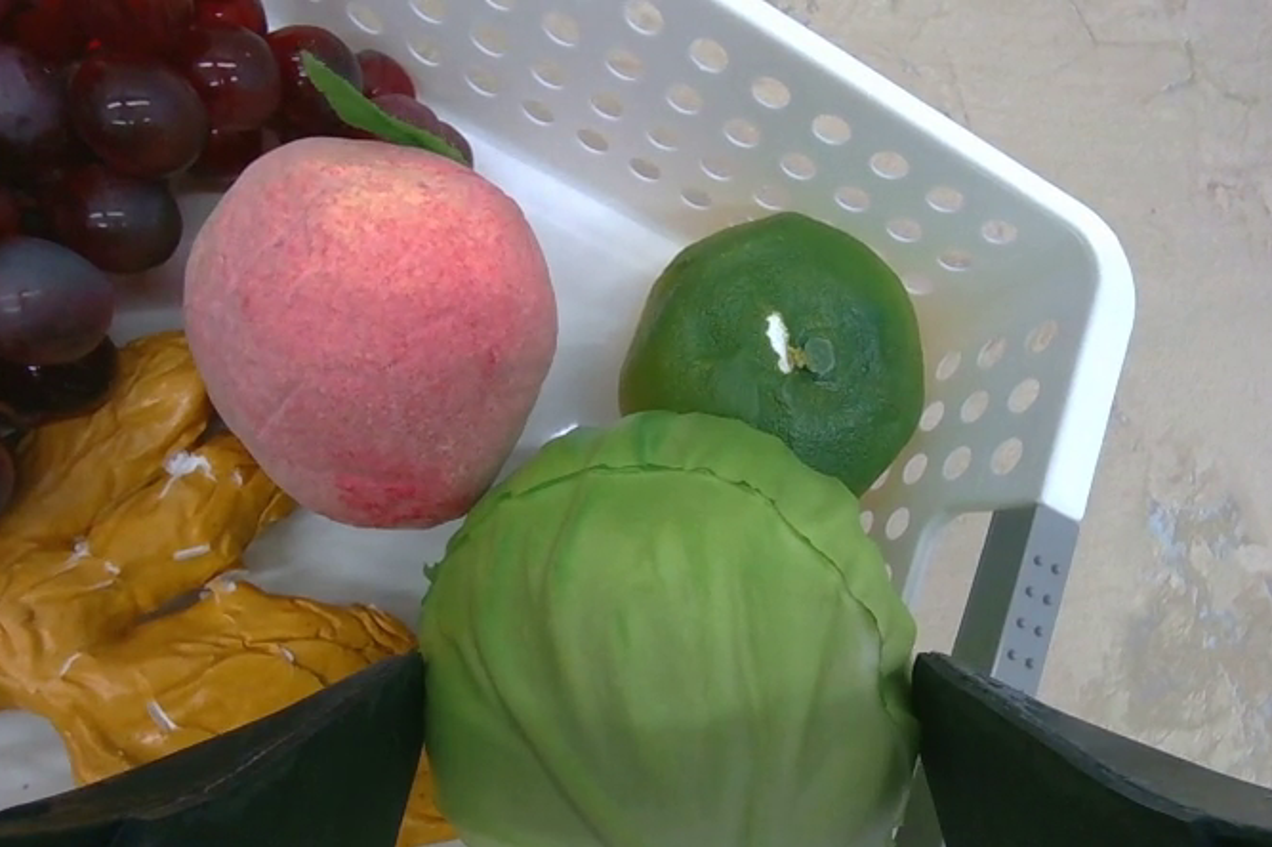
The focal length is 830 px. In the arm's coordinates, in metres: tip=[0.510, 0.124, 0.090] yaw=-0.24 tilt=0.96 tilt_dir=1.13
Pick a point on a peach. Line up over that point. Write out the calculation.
Peach: pixel (370, 319)
Spot straight below the gripper: (666, 672)
Gap right in the image ≈ -0.053 m
Gap up in the image ≈ 0.060 m
Image right, in the arm's axes = (cos(yaw), sin(yaw)) = (cos(-0.24), sin(-0.24)) = (0.971, -0.238)
Image up, in the arm's axes = (-sin(yaw), cos(yaw)) = (0.238, 0.971)
Move = gap right · image right + gap up · image up = -0.053 · (0.971, -0.238) + 0.060 · (0.238, 0.971) = (-0.037, 0.071) m
Target = tip + move = (0.510, 0.124) + (-0.037, 0.071) = (0.473, 0.195) m
Length of the move = √((-0.037)² + 0.071²) = 0.080 m
Lined up before moving (within 0.02 m)? 0.080 ≥ 0.02, so no
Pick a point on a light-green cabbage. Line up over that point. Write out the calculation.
Light-green cabbage: pixel (668, 624)
Spot straight below the gripper: (666, 672)
Gap right in the image ≈ -0.009 m
Gap up in the image ≈ 0.008 m
Image right, in the arm's axes = (cos(yaw), sin(yaw)) = (cos(-0.24), sin(-0.24)) = (0.971, -0.238)
Image up, in the arm's axes = (-sin(yaw), cos(yaw)) = (0.238, 0.971)
Move = gap right · image right + gap up · image up = -0.009 · (0.971, -0.238) + 0.008 · (0.238, 0.971) = (-0.007, 0.010) m
Target = tip + move = (0.510, 0.124) + (-0.007, 0.010) = (0.503, 0.134) m
Length of the move = √((-0.007)² + 0.010²) = 0.012 m
Lined up before moving (within 0.02 m)? 0.012 < 0.02, so yes
